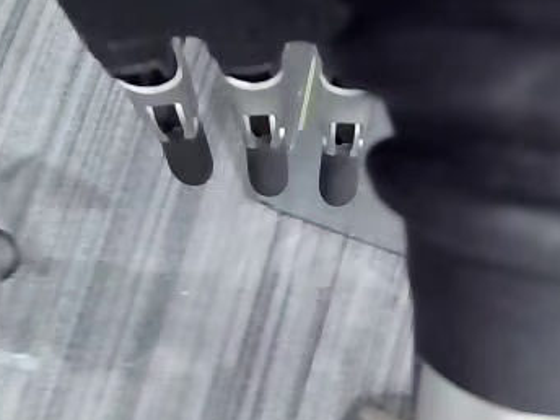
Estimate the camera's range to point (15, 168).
Somewhere near 569mm.
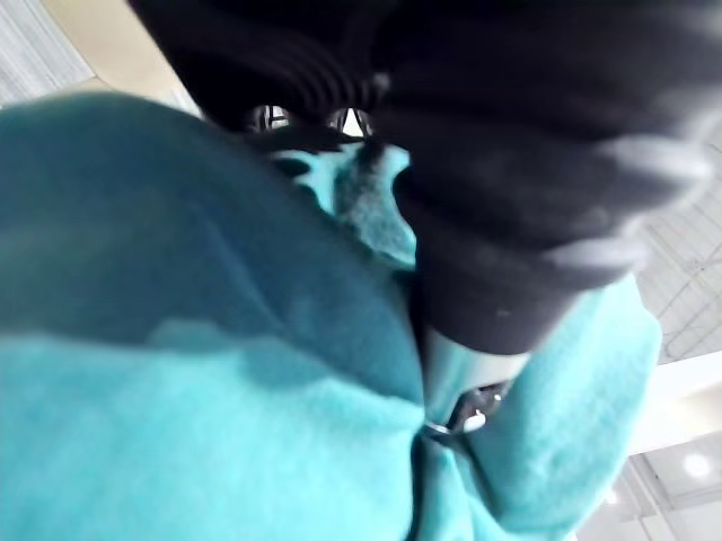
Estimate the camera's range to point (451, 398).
Somewhere near 84mm.
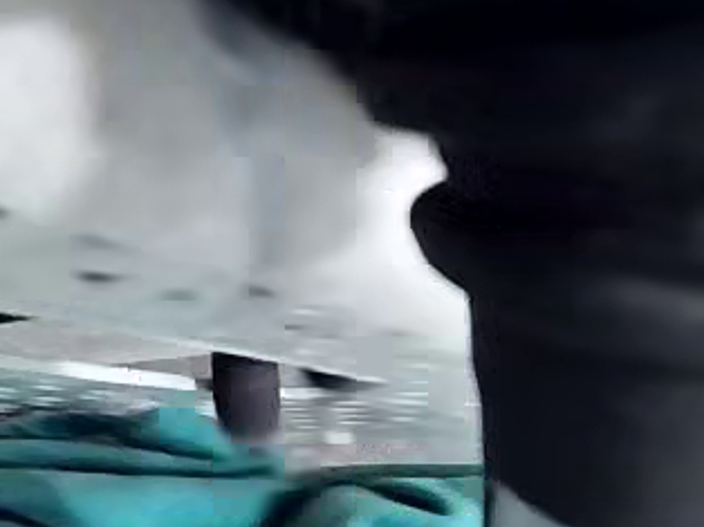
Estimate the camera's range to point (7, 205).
Somewhere near 68mm.
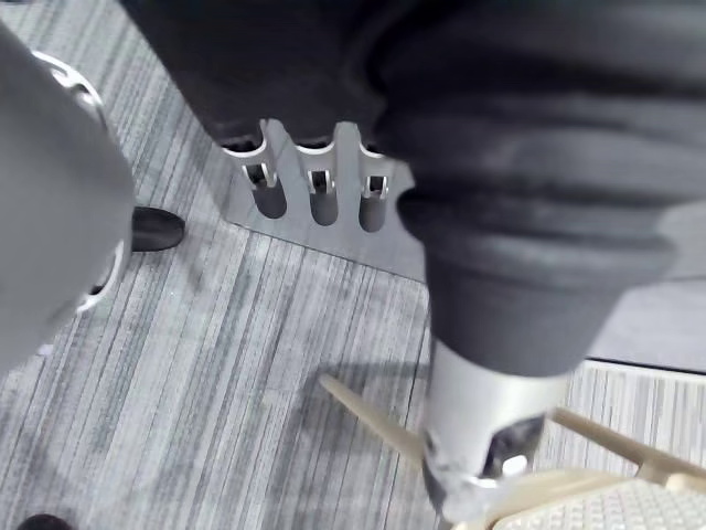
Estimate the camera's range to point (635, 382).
Somewhere near 1039mm.
